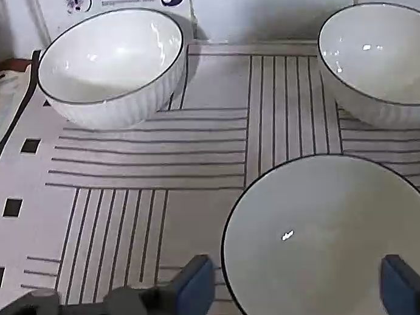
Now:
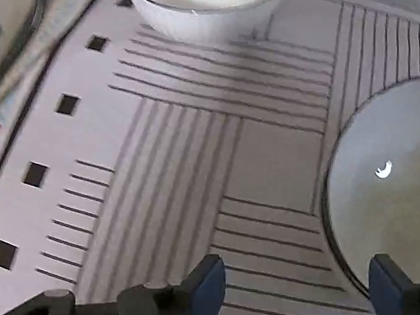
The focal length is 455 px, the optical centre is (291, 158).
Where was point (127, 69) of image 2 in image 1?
[59, 165]
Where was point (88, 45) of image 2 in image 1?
[23, 149]
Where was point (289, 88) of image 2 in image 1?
[207, 151]
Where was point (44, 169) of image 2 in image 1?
[2, 270]
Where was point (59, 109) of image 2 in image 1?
[6, 213]
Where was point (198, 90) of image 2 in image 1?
[124, 172]
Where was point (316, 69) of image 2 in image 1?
[230, 126]
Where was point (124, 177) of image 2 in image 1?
[70, 265]
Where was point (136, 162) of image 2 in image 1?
[77, 249]
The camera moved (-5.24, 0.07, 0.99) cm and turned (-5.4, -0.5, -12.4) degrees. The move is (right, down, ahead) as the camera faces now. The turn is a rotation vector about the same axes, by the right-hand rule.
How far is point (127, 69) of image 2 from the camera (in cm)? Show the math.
Same point in image 1: (59, 165)
Lens distortion: too large to triangulate
Depth by eye ~ 30.9 cm
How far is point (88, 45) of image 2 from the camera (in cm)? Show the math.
Same point in image 1: (23, 149)
Lens distortion: too large to triangulate
Depth by eye ~ 31.3 cm
